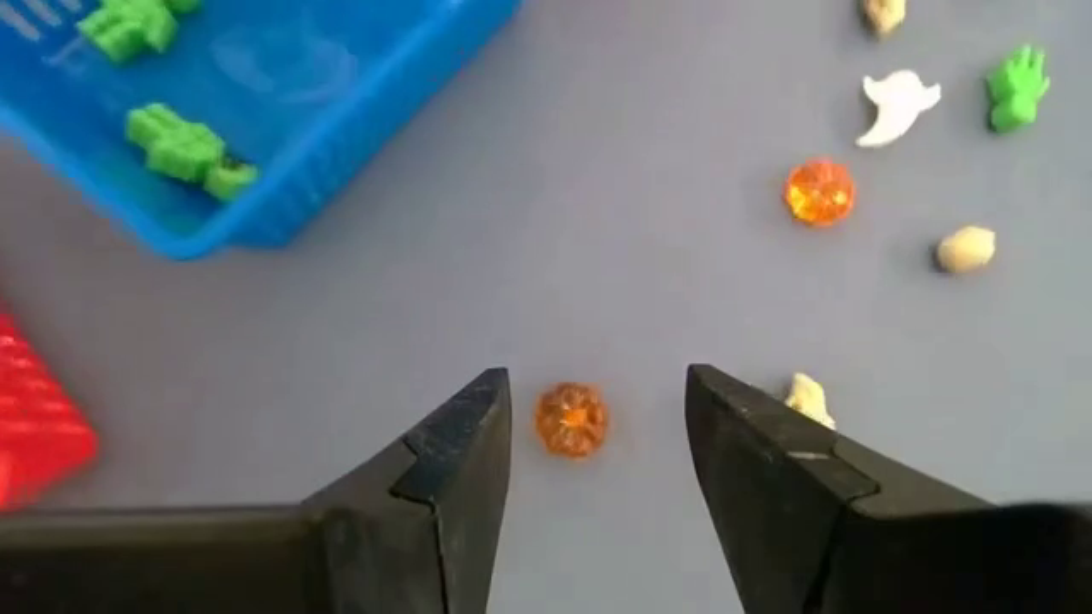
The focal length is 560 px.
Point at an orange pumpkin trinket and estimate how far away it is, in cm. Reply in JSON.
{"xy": [572, 418], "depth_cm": 16.7}
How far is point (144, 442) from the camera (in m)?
0.155
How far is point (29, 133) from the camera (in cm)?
10.9
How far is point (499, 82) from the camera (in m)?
0.192
